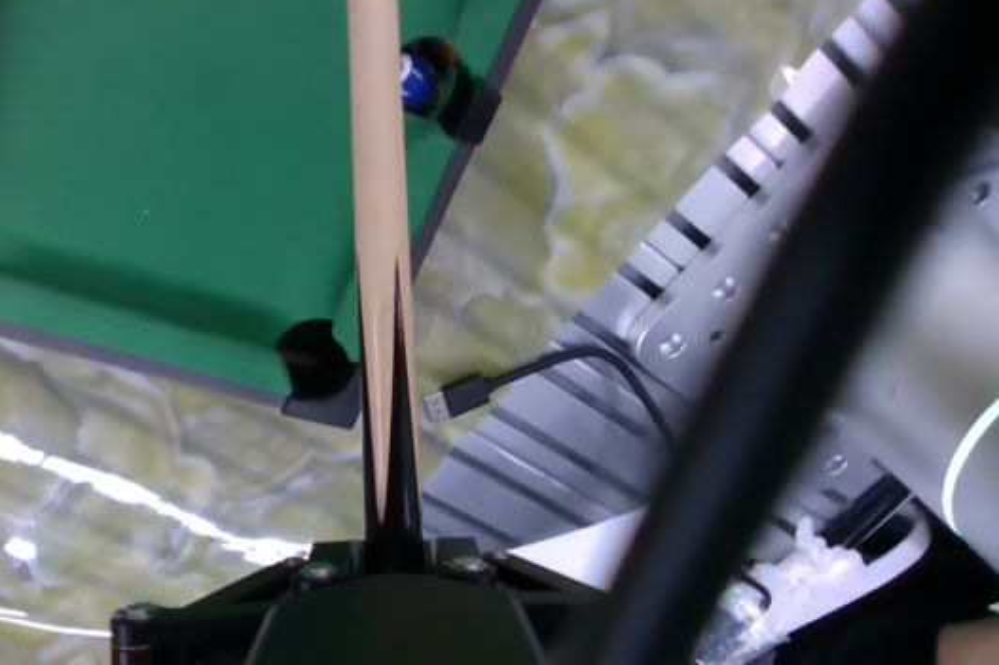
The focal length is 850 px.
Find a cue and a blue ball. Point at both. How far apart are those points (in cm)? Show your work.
Cue: pixel (378, 116), depth ≈ 16.6 cm
Blue ball: pixel (419, 80), depth ≈ 38.7 cm
Offset across the image ≈ 7.4 cm
Depth offset = 38.7 − 16.6 = 22.1 cm
Total distance = √(offset across the image² + depth offset²) = √(7.4² + 22.1²) = 23.3 cm
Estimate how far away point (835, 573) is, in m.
0.661
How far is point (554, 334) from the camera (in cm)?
53.0
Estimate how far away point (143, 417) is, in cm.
50.7
